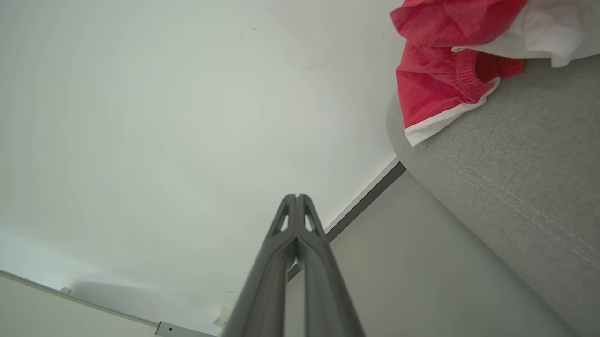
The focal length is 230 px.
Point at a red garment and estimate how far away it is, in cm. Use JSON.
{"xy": [448, 80], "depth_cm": 21.5}
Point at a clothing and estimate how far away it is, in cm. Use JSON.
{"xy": [540, 26], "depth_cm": 15.2}
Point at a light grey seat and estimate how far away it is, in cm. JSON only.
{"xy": [507, 166], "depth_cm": 18.8}
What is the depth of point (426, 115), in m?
0.259
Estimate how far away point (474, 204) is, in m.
0.230
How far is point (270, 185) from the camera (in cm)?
73.7
